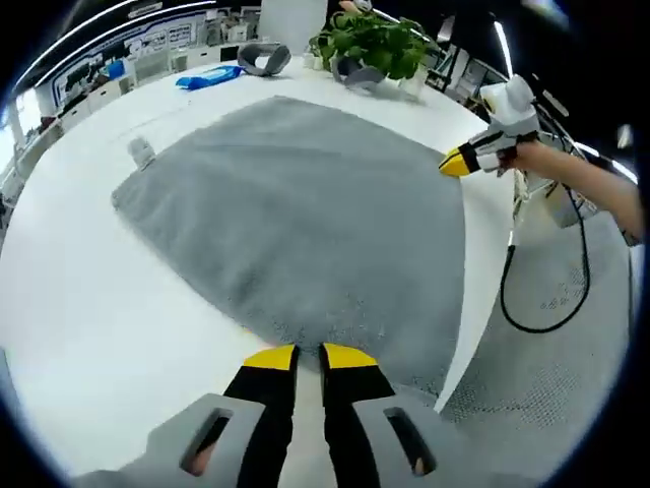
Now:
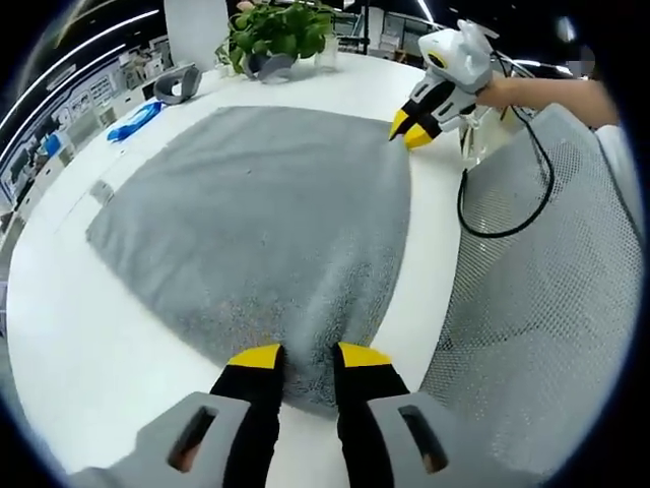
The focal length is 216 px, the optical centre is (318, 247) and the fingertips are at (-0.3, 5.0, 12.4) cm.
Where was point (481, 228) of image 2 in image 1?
[512, 315]
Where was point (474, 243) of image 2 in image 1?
[504, 321]
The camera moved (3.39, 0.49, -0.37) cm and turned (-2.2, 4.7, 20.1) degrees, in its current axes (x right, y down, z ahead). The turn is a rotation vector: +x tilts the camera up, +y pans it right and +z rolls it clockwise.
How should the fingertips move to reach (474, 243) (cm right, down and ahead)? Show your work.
Same point in image 1: (504, 321)
Lens distortion: too large to triangulate
Estimated depth ≈ 15.9 cm
Right of the camera ≈ 14.3 cm
Down from the camera ≈ -0.4 cm
Offset = (right, down, depth) - fingertips = (14.3, -0.4, 15.9) - (-0.3, 5.0, 12.4) = (14.6, -5.4, 3.5) cm
Would closing now pinch that exact spot? no
